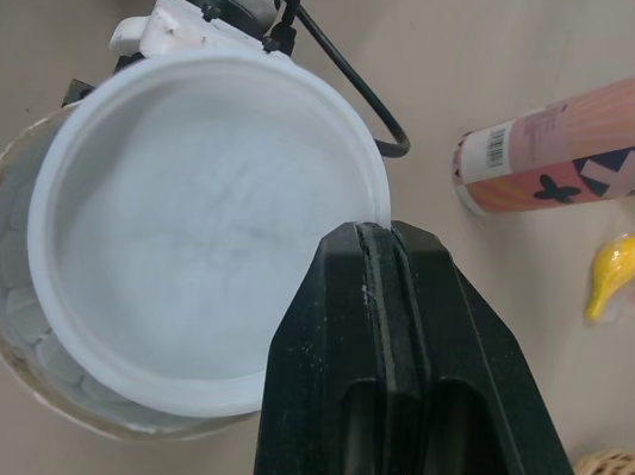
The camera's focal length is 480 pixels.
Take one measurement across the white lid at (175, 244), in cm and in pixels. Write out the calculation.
Actual size ≈ 7.2 cm
Edge pixels: (87, 369), (301, 69)
Apparent size = √((301 − 87)² + (369 − 69)²) = 369 px
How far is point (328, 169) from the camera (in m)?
0.11
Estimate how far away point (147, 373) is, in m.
0.09
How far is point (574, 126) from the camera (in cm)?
26.7
